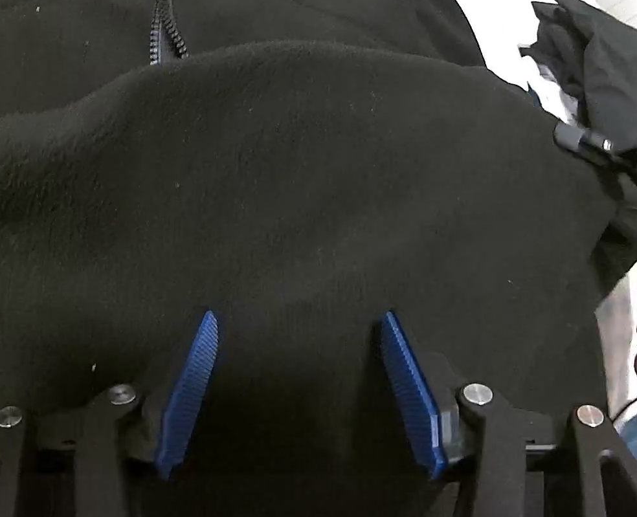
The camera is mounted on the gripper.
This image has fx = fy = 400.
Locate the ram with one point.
not in frame
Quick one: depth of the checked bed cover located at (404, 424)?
checked bed cover not found
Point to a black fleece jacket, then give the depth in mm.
(241, 175), 116mm
